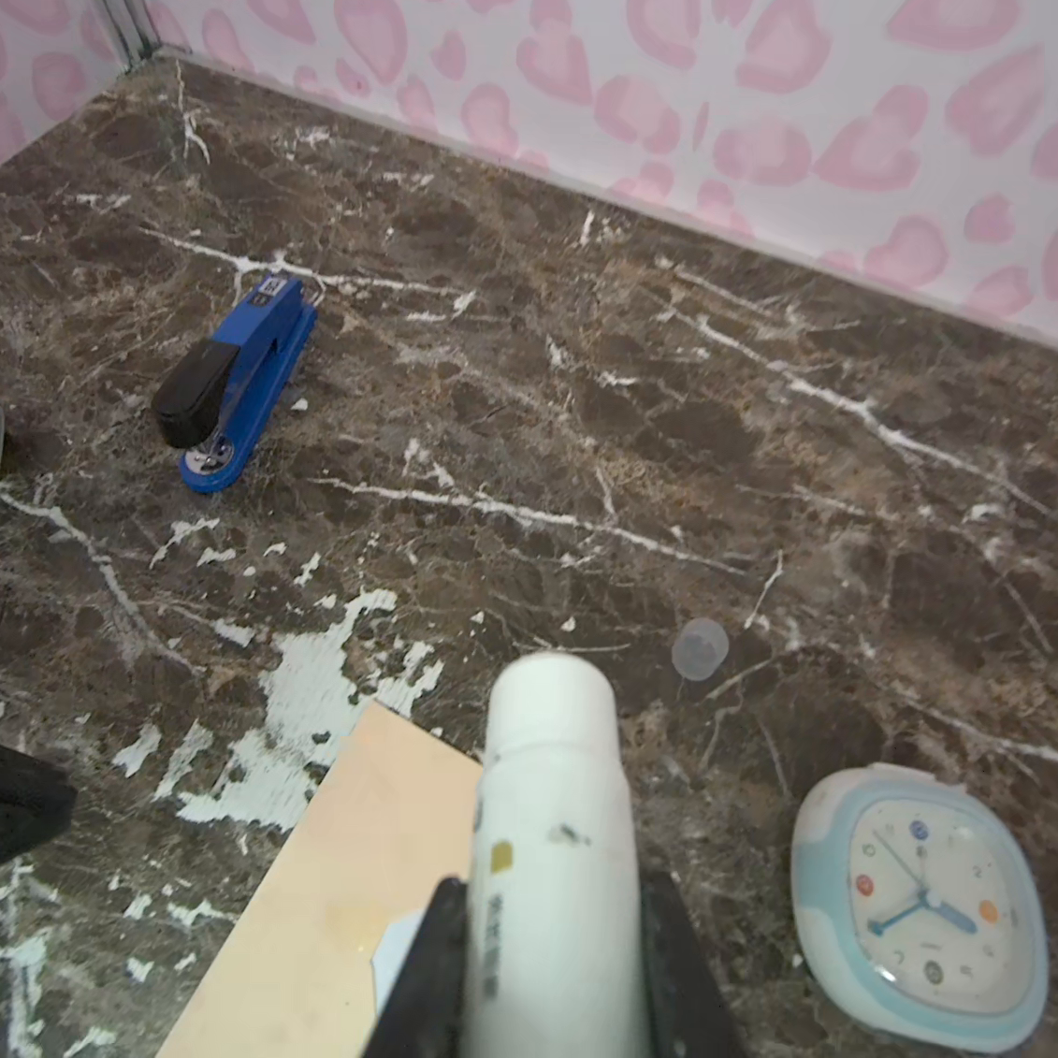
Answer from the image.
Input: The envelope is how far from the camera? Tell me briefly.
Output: Around 29 cm.
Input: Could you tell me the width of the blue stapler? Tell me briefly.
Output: Probably around 6 cm.
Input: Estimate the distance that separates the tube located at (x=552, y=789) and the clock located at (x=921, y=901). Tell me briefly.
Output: Around 28 cm.
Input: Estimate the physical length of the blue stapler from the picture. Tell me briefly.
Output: 14 cm, roughly.
